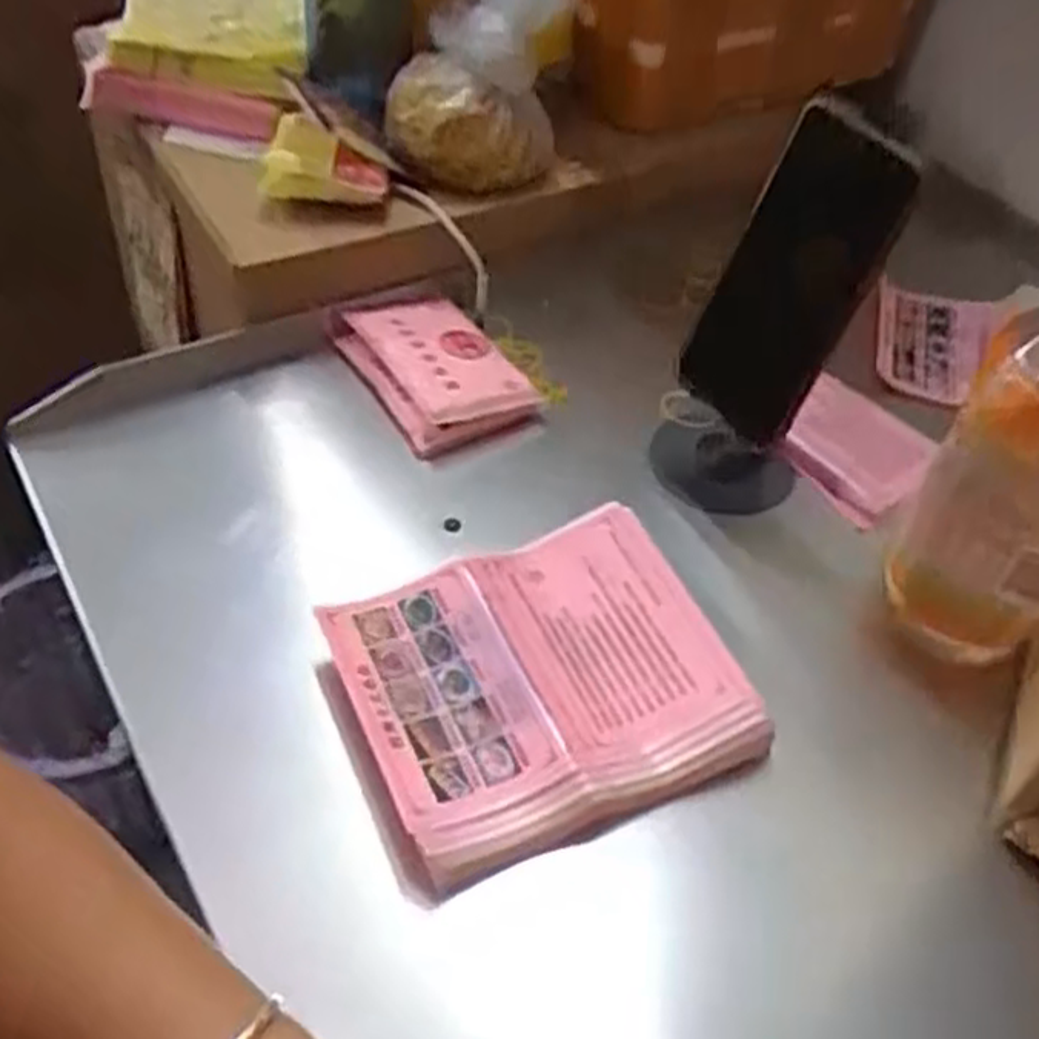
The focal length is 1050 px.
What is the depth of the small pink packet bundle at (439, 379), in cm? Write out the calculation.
Edge pixels: (339, 314), (543, 403)
Real size ≈ 13.5 cm
Apparent size = sqrt((543 - 339)^2 + (403 - 314)^2) = 223 px
Depth = focal length * real size / apparent size = 1050 * 13.5 / 223 = 63.6 cm
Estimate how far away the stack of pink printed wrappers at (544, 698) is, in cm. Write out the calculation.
Edge pixels: (372, 756), (707, 616)
Real size ≈ 16.6 cm
Apparent size = sqrt((707 - 372)^2 + (756 - 616)^2) = 363 px
Depth = focal length * real size / apparent size = 1050 * 16.6 / 363 = 48.0 cm
